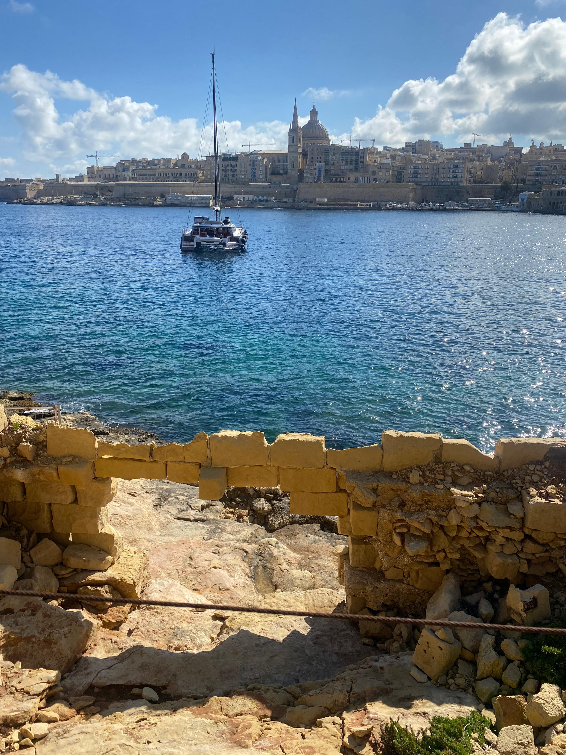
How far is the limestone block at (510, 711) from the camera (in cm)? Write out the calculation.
Endpoints: (498, 695), (498, 732)
Physical span ≈ 24.7 cm
Apparent span = 732 - 695 = 37 px
Focal length ≈ 560 px
Depth = focal length · physical span / apparent span = 560 · 24.7 / 37 = 373.8 cm
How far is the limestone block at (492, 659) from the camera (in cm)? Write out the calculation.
Endpoints: (492, 635), (492, 677)
Physical span ≈ 31.9 cm
Apparent span = 677 - 635 = 42 px
Depth = focal length · physical span / apparent span = 560 · 31.9 / 42 = 425.3 cm
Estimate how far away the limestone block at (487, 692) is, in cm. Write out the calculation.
Endpoints: (487, 677), (487, 703)
Physical span ≈ 18.7 cm
Apparent span = 703 - 677 = 26 px
Depth = focal length · physical span / apparent span = 560 · 18.7 / 26 = 402.8 cm
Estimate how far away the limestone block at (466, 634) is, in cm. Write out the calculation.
Endpoints: (447, 617), (484, 633)
Physical span ≈ 32.5 cm
Apparent span = √((484 - 447)² + (633 - 617)²) = 40 px
Depth = focal length · physical span / apparent span = 560 · 32.5 / 40 = 455.0 cm
